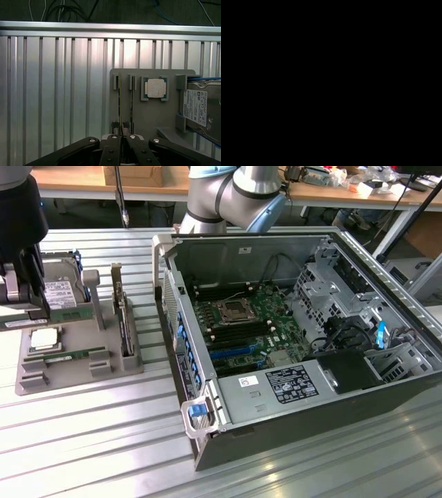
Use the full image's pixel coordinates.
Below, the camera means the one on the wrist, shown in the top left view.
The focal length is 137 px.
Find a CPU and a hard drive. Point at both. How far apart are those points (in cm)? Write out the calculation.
CPU: pixel (155, 88), depth ≈ 31.4 cm
Hard drive: pixel (198, 106), depth ≈ 25.2 cm
Offset in the image plane ≈ 7.1 cm
Depth offset = 31.4 - 25.2 = 6.2 cm
Distance = √(offset in the image plane² + depth offset²) = √(7.1² + 6.2²) = 9.4 cm
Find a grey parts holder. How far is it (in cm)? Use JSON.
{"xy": [152, 117], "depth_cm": 32.9}
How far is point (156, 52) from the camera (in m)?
0.335
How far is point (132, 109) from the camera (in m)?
0.323
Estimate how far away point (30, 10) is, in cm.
120.8
